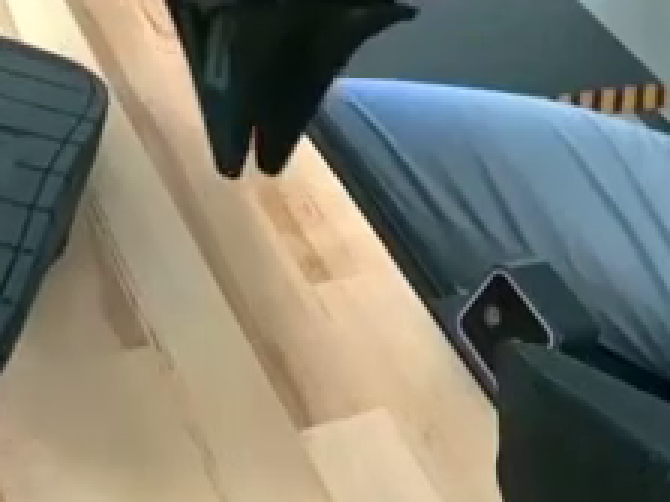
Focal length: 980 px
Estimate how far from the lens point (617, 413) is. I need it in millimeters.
91
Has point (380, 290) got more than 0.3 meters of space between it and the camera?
Yes.
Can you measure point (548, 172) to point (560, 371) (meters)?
0.627
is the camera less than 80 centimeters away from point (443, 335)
Yes.
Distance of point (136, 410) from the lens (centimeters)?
40.0
